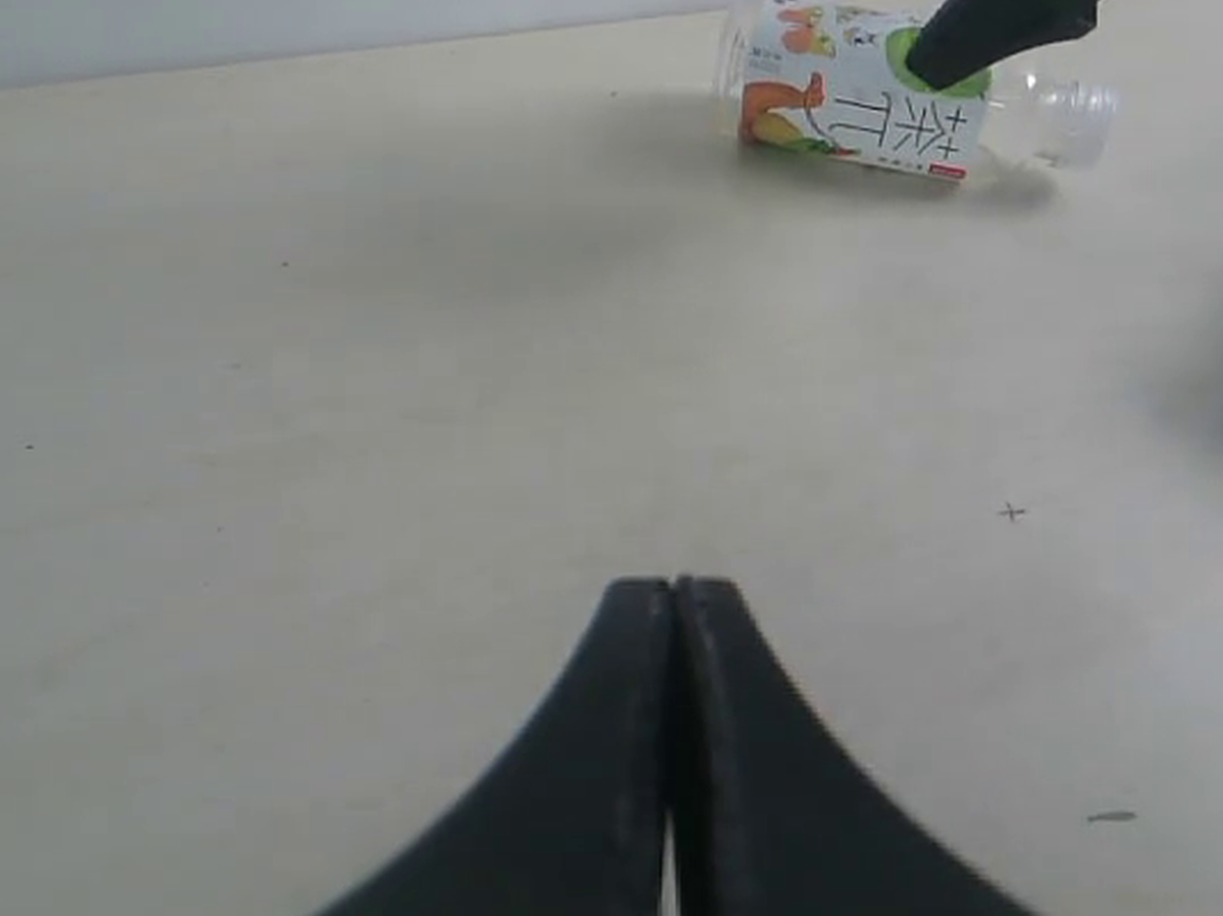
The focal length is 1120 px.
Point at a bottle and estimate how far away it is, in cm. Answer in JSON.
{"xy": [816, 79], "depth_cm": 50.7}
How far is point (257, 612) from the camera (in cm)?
33.5
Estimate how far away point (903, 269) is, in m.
0.483
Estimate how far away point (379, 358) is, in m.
0.419
